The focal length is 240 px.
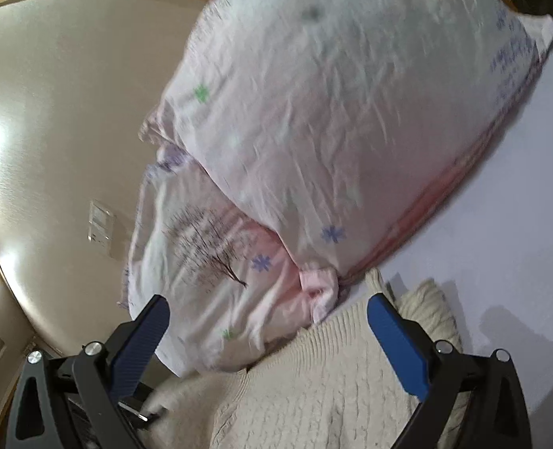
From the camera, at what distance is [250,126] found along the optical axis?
0.728 feet

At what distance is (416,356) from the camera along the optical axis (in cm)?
6.2

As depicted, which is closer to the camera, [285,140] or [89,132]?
[285,140]

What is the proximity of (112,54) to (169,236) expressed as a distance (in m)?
0.409

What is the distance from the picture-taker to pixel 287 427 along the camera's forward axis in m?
0.212

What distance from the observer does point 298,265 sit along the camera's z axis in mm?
318

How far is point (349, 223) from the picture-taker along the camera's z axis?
0.250m

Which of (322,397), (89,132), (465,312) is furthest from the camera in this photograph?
(89,132)

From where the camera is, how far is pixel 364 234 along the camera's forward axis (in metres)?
0.256

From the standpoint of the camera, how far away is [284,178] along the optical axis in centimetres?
24.0

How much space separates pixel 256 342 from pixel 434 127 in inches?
14.85

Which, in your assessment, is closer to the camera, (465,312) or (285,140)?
(465,312)

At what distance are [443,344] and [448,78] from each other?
0.215 m

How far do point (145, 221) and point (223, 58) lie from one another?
0.998 feet

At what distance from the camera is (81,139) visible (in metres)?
0.421

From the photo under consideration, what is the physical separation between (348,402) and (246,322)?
21.4cm

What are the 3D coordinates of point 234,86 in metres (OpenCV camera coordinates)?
(-0.040, -0.136, 0.209)

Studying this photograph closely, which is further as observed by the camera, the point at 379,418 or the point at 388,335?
the point at 379,418

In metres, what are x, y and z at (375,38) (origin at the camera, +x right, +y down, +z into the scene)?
(0.080, -0.148, 0.139)

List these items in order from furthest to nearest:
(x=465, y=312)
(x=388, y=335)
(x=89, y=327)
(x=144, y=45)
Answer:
(x=89, y=327)
(x=144, y=45)
(x=465, y=312)
(x=388, y=335)

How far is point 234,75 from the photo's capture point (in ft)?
0.665

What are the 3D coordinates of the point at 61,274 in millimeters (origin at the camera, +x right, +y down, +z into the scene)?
(-863, 193, 676)

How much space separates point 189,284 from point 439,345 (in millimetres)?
371
